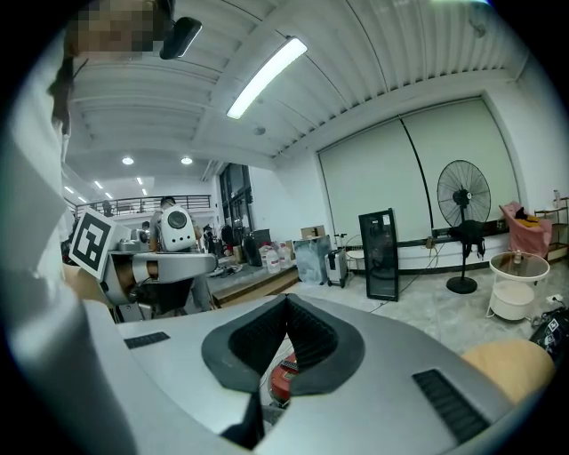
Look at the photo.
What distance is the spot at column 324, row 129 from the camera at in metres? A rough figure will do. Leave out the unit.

2.2

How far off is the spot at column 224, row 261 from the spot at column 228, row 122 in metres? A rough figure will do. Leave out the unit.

4.0

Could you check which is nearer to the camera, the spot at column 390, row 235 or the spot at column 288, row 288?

spot at column 390, row 235

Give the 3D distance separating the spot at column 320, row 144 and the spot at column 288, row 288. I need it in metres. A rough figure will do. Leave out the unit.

2.9

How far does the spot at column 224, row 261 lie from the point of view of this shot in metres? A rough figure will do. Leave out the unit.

4.2

